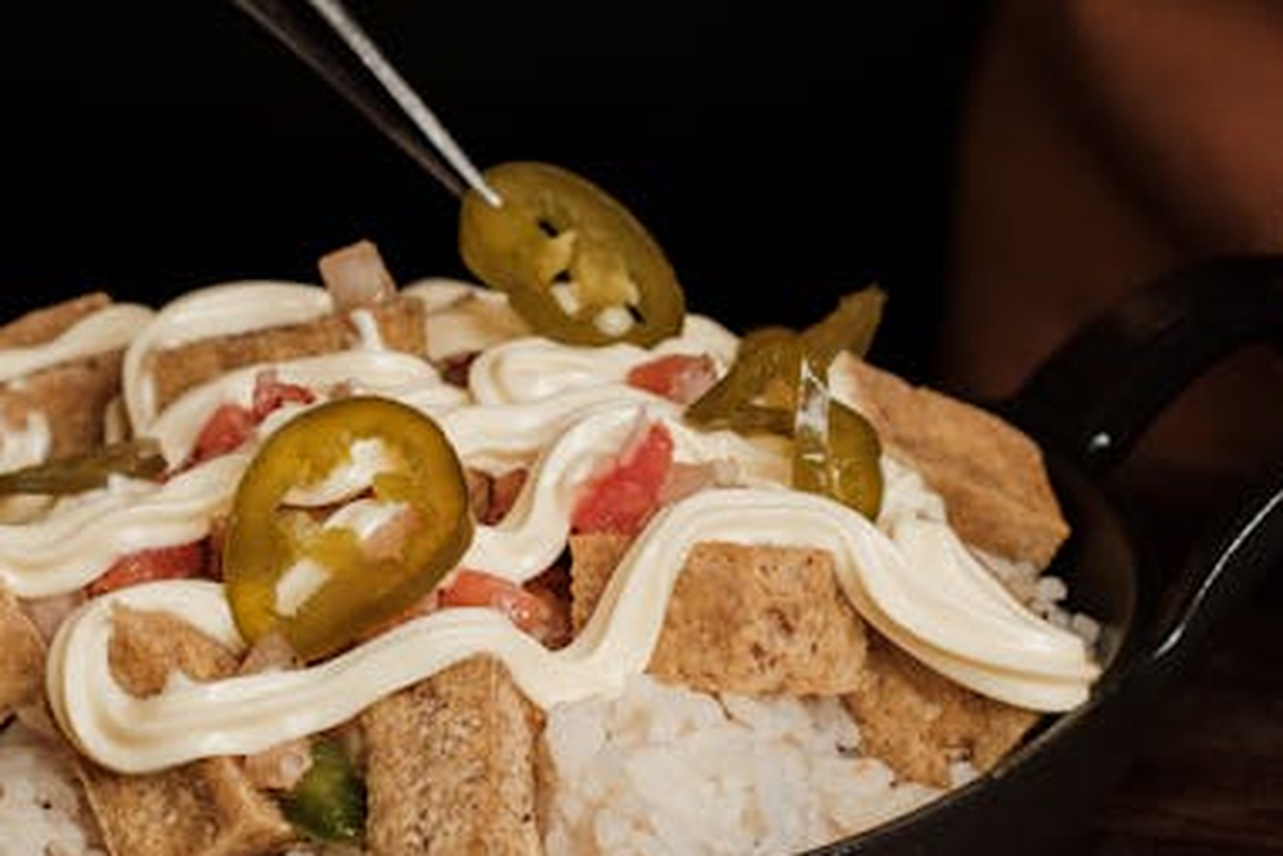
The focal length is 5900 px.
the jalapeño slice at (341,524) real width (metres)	0.032
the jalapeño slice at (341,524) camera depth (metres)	0.650
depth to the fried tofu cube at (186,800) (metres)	0.637
